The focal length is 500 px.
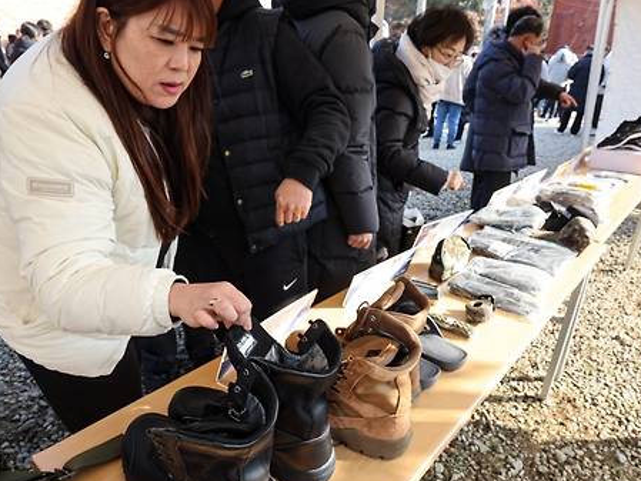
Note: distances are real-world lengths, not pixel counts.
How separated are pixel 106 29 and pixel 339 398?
0.75 m

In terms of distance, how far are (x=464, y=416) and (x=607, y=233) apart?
1409mm

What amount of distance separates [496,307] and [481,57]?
8.93ft

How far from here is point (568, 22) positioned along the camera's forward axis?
61.2ft

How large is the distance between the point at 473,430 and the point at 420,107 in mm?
1366

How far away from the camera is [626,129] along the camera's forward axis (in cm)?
336

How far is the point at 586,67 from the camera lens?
893 centimetres

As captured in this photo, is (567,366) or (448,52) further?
(567,366)

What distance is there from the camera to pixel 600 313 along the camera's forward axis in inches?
123

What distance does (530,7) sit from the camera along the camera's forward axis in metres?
3.64

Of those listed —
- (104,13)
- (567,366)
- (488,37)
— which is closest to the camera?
(104,13)

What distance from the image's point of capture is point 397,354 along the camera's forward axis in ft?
3.13

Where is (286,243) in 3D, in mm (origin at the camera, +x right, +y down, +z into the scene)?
(-106, 9, 1557)

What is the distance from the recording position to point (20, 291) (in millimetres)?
965

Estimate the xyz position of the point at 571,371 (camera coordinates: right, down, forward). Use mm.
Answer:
(1283, 671, 2536)

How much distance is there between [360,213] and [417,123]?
0.68 meters

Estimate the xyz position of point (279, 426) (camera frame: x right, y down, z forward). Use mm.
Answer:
(-66, 296, 797)

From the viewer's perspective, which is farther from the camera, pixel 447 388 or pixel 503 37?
pixel 503 37

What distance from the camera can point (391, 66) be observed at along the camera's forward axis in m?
2.02

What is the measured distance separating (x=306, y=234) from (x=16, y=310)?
0.91 m

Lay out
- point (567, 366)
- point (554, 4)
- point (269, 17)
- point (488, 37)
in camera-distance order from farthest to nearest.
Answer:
point (554, 4) > point (488, 37) > point (567, 366) > point (269, 17)

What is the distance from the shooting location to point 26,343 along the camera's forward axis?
994mm

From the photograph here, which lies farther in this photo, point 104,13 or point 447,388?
point 447,388
